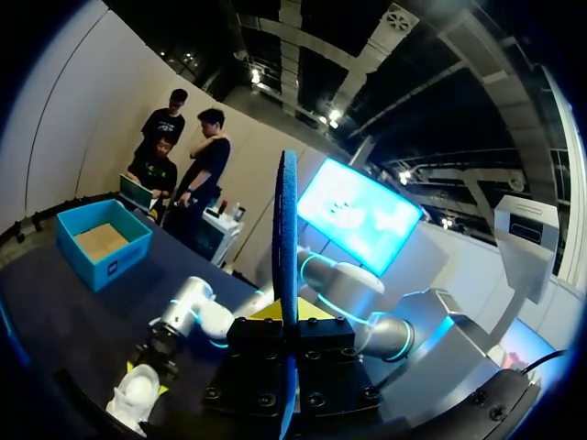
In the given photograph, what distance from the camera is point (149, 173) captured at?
152.0 cm

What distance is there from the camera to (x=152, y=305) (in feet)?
1.745

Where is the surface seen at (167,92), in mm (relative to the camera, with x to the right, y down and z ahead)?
(-1535, -1635, 1596)

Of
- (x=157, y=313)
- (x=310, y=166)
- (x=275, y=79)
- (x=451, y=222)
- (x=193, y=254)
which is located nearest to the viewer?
(x=157, y=313)

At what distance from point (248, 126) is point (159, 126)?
114.0 cm

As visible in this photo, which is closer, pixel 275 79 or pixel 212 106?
pixel 212 106

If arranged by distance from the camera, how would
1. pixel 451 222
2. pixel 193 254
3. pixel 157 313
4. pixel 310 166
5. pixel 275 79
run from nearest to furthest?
pixel 157 313 < pixel 193 254 < pixel 310 166 < pixel 275 79 < pixel 451 222

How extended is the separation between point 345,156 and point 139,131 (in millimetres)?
5386

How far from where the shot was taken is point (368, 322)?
34.8 centimetres

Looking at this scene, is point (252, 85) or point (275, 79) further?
point (252, 85)

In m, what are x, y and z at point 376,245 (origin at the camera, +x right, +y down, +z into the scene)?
(0.694, 0.169, 1.483)

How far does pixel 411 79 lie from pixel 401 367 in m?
4.084

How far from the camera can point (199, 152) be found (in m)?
1.469

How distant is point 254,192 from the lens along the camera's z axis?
2.250 m

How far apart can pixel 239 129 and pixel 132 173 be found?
1446 millimetres

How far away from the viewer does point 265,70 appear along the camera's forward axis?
4314 millimetres

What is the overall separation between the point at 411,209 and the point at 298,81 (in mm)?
4823

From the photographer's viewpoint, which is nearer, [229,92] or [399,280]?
[399,280]

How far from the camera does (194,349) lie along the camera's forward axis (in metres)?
0.500

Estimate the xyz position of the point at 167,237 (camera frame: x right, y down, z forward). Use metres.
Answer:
(-0.722, 0.077, 0.958)

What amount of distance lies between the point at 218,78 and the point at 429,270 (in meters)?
7.055

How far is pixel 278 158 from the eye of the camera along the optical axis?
7.215 ft

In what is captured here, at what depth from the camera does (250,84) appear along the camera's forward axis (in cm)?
535.9
